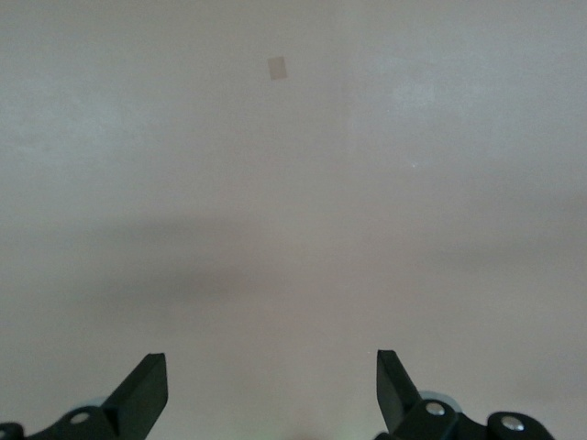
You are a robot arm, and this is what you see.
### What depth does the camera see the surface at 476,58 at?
50.2 cm.

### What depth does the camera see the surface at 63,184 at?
54.1 cm.

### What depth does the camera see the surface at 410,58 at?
50.2 cm.

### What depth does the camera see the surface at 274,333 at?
59.3 cm.

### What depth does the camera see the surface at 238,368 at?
60.8 cm.

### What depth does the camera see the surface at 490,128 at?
52.2 cm.

